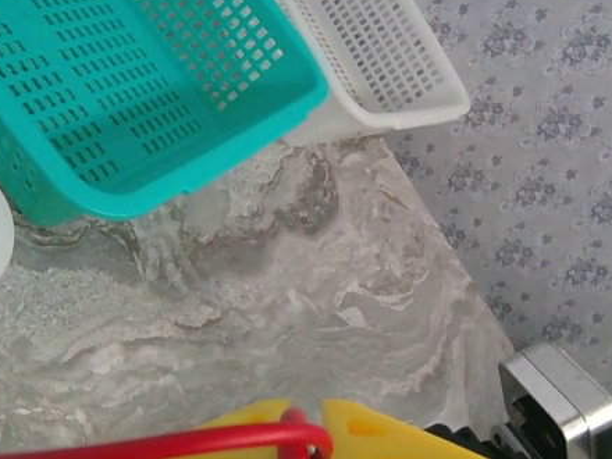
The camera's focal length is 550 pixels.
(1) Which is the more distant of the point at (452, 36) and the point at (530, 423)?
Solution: Comparing how far the point at (452, 36) and the point at (530, 423) are from the camera, the farther is the point at (452, 36).
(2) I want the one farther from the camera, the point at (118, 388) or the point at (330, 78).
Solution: Seen from the camera, of the point at (118, 388) and the point at (330, 78) the further one is the point at (330, 78).
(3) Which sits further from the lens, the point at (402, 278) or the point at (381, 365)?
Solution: From the camera's viewpoint, the farther of the point at (381, 365) and the point at (402, 278) is the point at (402, 278).
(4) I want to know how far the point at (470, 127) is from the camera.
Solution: The camera's distance to the point at (470, 127) comes out to 685 mm.
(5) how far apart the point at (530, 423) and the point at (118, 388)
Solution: A string stretched from the point at (530, 423) to the point at (118, 388) would measure 231 mm.
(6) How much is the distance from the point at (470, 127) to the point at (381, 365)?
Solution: The distance from the point at (470, 127) to the point at (381, 365) is 342 mm.
